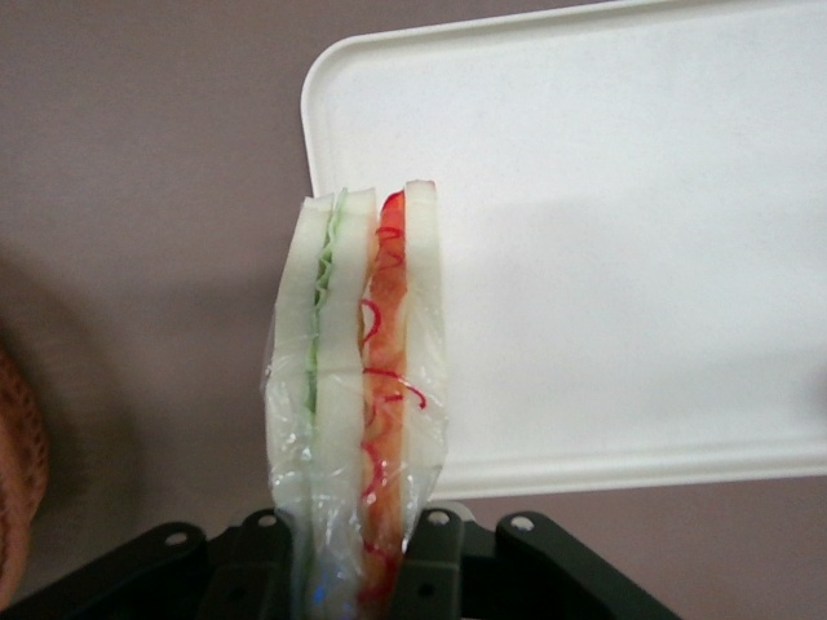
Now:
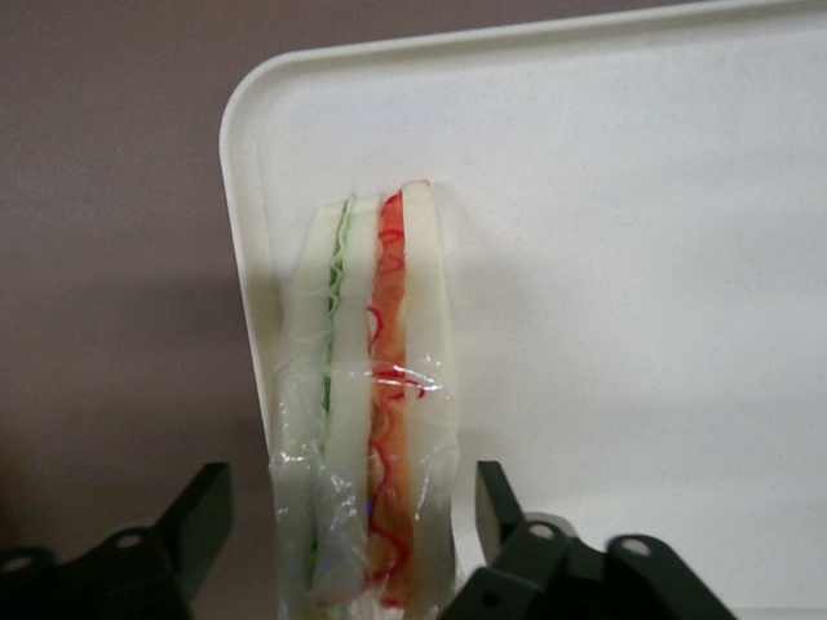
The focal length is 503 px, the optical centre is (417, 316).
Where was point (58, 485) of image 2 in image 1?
[171, 375]
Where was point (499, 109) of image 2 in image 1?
[503, 75]
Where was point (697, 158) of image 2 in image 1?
[643, 108]
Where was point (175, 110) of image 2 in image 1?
[263, 81]
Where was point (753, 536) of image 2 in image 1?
[690, 386]
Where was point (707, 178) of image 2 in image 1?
[651, 123]
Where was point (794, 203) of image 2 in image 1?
[711, 139]
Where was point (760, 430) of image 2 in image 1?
[693, 307]
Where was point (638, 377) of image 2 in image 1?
[606, 271]
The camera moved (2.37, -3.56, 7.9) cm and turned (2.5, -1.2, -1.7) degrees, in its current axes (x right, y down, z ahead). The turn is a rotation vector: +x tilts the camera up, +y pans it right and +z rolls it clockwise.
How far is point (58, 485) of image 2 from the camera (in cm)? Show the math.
Same point in image 1: (171, 375)
Lens distortion: small
Without the rotation = (171, 375) rotated by (-2.5, 1.2, 1.7) degrees = (181, 390)
Disparity in x = 181 - 58 = 123 px
Pixels from centre = 181 - 417 = -236 px
Depth = (focal length * move right - pixels from centre * move ahead) / disparity = (503 * 2.37 - (-236) * 7.9) / 123 = (1192.11 - (-1864.4)) / 123 = 3056.51 / 123 = 24.8 cm
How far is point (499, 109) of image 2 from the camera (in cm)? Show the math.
Same point in image 1: (503, 75)
Lens distortion: small
Without the rotation = (503, 75) rotated by (-2.5, 1.2, 1.7) degrees = (519, 103)
Disparity in x = 519 - 499 = 20 px
Pixels from centre = 519 - 417 = 102 px
Depth = (focal length * move right - pixels from centre * move ahead) / disparity = (503 * 2.37 - 102 * 7.9) / 20 = (1192.11 - 805.8) / 20 = 386.31 / 20 = 19.3 cm
